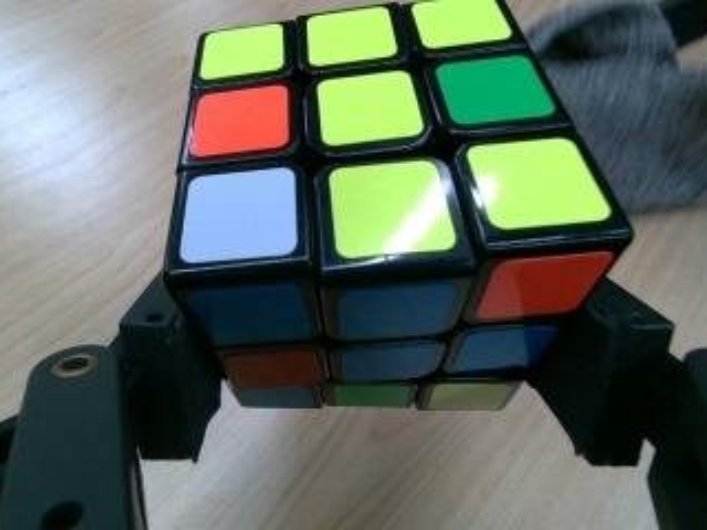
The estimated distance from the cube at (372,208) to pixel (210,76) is 4.2 cm.
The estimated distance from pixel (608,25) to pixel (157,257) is 21.9 cm.
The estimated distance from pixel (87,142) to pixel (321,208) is 21.1 cm.
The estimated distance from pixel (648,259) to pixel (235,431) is 17.7 cm.
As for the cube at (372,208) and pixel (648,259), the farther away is pixel (648,259).
